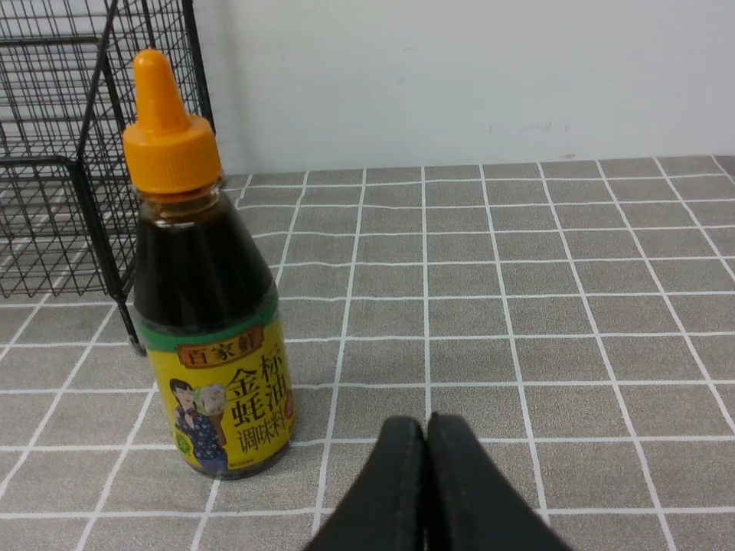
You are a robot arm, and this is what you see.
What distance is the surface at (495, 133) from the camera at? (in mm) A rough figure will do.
about 583mm
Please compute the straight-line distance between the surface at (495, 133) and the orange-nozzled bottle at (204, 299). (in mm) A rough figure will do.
about 378mm
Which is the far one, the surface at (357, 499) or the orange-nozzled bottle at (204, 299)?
the orange-nozzled bottle at (204, 299)
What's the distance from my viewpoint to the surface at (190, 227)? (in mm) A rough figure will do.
about 261mm
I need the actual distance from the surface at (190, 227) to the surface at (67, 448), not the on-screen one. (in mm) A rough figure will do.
about 157mm
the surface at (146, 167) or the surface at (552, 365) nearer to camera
the surface at (146, 167)
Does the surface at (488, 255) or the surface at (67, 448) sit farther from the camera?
the surface at (488, 255)
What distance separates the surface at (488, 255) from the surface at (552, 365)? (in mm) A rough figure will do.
about 121mm
